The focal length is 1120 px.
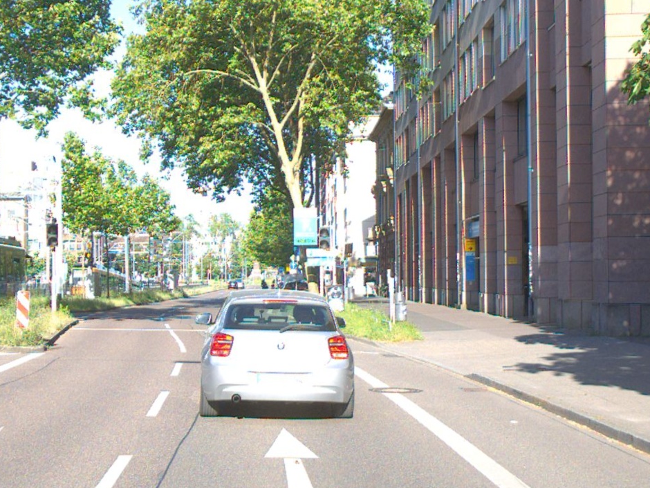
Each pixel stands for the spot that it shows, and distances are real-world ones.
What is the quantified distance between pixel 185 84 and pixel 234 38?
11.0 ft

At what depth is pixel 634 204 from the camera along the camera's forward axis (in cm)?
2654

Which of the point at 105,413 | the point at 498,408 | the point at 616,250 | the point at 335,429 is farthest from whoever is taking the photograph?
the point at 616,250

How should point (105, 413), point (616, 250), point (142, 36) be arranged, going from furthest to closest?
point (142, 36) → point (616, 250) → point (105, 413)

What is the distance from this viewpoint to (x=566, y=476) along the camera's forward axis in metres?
9.07

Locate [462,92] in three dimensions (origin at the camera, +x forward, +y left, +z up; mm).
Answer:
(49400, -6026, 6329)

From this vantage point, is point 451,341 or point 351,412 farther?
point 451,341

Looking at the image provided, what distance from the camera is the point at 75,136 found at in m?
58.1

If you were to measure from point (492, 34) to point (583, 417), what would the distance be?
3255cm

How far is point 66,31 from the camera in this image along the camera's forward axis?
97.3 feet

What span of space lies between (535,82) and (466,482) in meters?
27.0

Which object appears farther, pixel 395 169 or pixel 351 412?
pixel 395 169

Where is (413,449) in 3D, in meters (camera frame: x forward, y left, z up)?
(10.40, -0.82, -1.83)

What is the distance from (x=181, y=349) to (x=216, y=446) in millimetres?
15177

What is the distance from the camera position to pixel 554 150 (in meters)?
34.1

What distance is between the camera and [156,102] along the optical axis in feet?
157

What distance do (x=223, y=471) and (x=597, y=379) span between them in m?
8.95

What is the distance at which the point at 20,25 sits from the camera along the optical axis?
2992 cm

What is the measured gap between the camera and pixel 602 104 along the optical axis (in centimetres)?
2702

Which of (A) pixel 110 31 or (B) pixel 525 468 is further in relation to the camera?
(A) pixel 110 31

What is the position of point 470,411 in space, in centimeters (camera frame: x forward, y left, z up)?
(1376, -180, -197)

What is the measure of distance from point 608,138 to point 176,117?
109 ft

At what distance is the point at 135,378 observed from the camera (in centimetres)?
1777
